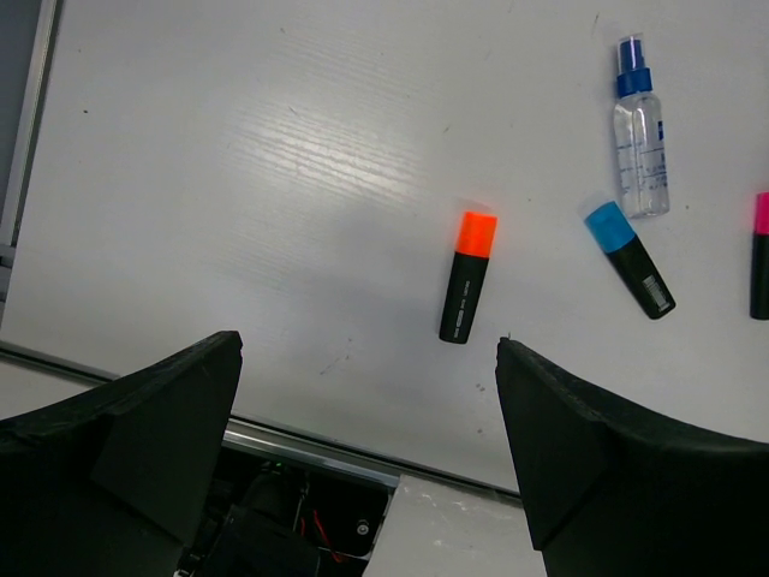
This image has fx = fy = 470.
Question: What depth does the camera see the blue-capped highlighter at 631,260 at? Answer in a sentence.
Answer: From the lens, the blue-capped highlighter at 631,260 is about 37.2cm away.

Question: How far left or right of the fingertips is the spray bottle at 639,144? Answer in a sentence.
Answer: Compared with the fingertips, the spray bottle at 639,144 sits off to the side by 19.2cm to the right.

Question: lateral delta fingertips to the orange-capped highlighter at 465,280
Answer in a sentence.
Answer: The left-right offset of the orange-capped highlighter at 465,280 with respect to the end effector is 6.8cm to the right.

Question: gap between jaw tips and the pink-capped highlighter at 759,257? Answer in a sentence.
Answer: The gap from the gripper tips to the pink-capped highlighter at 759,257 is around 39.2cm.

